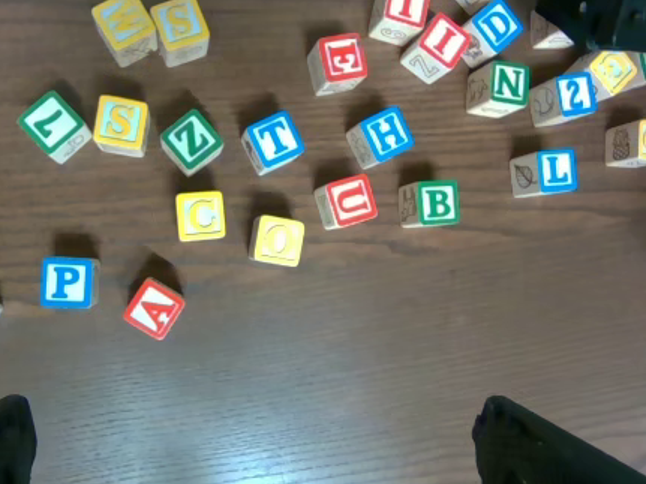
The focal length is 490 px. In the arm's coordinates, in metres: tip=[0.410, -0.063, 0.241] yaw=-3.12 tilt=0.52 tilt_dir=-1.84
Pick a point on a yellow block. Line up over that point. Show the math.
Yellow block: at (203, 227)
Where the gripper would land: (192, 313)
Gap right in the picture ≈ 0.004 m
Gap up in the picture ≈ 0.058 m
Picture right, in the arm's axes = (cos(yaw), sin(yaw)) = (cos(-3.12), sin(-3.12)) = (-1.000, -0.022)
Picture up, in the arm's axes = (-sin(yaw), cos(yaw)) = (0.022, -1.000)
Move = gap right × picture right + gap up × picture up = 0.004 × (-1.000, -0.022) + 0.058 × (0.022, -1.000) = (-0.003, -0.058) m
Target = tip + move = (0.410, -0.063) + (-0.003, -0.058) = (0.407, -0.121) m
Distance to move = √((-0.003)² + (-0.058)²) = 0.058 m
Lined up before the move (within 0.02 m)? 0.058 ≥ 0.02, so no
